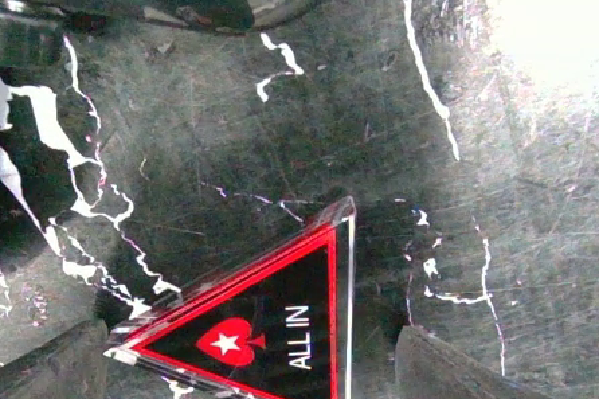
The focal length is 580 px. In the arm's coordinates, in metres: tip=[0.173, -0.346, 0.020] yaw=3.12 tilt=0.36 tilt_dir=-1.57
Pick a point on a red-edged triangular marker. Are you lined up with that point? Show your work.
Red-edged triangular marker: at (250, 340)
Where the gripper would land: (248, 337)
Gap right in the image ≈ 0.001 m
Gap up in the image ≈ 0.001 m
Image right, in the arm's axes = (cos(yaw), sin(yaw)) = (cos(3.12), sin(3.12)) = (-1.000, 0.022)
Image up, in the arm's axes = (-sin(yaw), cos(yaw)) = (-0.022, -1.000)
Move = gap right · image right + gap up · image up = 0.001 · (-1.000, 0.022) + 0.001 · (-0.022, -1.000) = (-0.001, -0.001) m
New position = tip + move = (0.173, -0.346) + (-0.001, -0.001) = (0.172, -0.347) m
Length of the move = √((-0.001)² + (-0.001)²) = 0.001 m
Lined up (within 0.02 m)? 0.001 < 0.02, so yes
